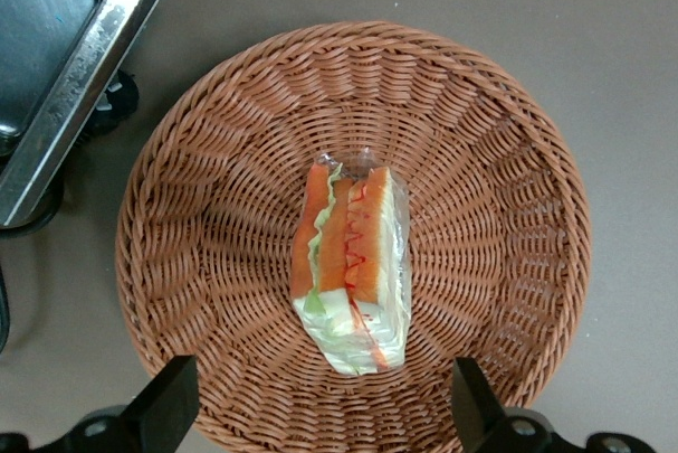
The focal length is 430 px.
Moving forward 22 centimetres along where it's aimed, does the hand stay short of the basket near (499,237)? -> Nope
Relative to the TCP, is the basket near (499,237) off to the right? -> Yep
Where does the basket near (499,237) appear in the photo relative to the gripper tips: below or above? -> Above
